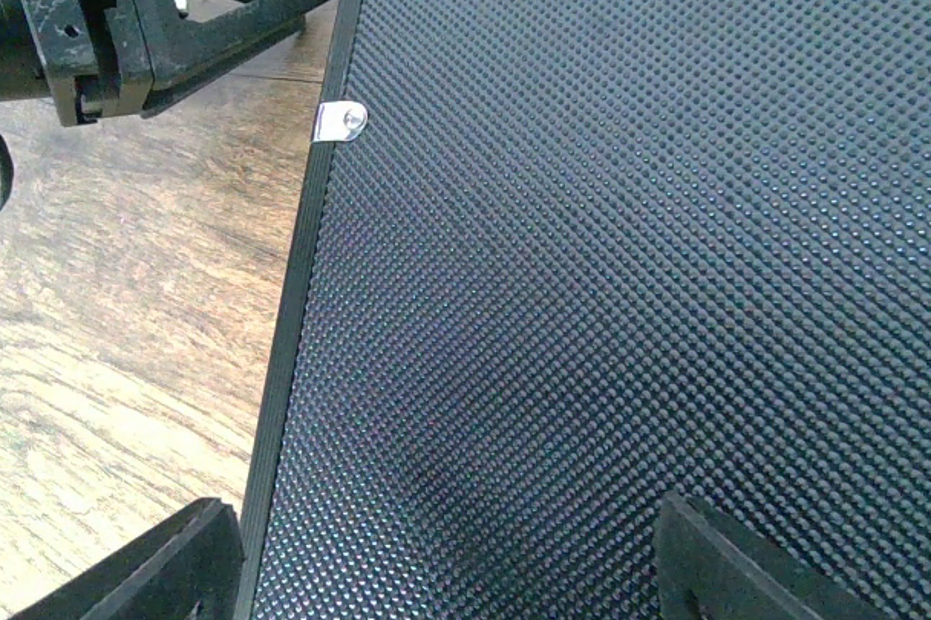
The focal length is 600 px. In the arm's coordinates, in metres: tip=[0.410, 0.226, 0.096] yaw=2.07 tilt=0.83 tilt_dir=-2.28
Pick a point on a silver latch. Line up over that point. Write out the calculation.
Silver latch: pixel (340, 120)
Going straight down, the gripper lands at: (483, 531)
Error right in the image ≈ -0.033 m
Error up in the image ≈ 0.096 m
Image right, in the arm's axes = (cos(yaw), sin(yaw)) = (cos(2.07), sin(2.07)) = (-0.479, 0.878)
Image up, in the arm's axes = (-sin(yaw), cos(yaw)) = (-0.878, -0.479)
Move = error right × image right + error up × image up = -0.033 × (-0.479, 0.878) + 0.096 × (-0.878, -0.479) = (-0.068, -0.075) m
Goal = tip + move = (0.410, 0.226) + (-0.068, -0.075) = (0.342, 0.151) m
Length of the move = √((-0.068)² + (-0.075)²) = 0.101 m
Already lined up (within 0.02 m)? 0.101 ≥ 0.02, so no
